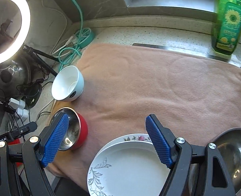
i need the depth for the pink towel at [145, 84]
29.4 centimetres

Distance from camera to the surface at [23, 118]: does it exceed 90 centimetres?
no

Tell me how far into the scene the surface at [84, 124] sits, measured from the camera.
27.6 centimetres

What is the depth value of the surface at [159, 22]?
36.5 centimetres

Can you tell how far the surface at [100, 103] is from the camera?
32.0 centimetres

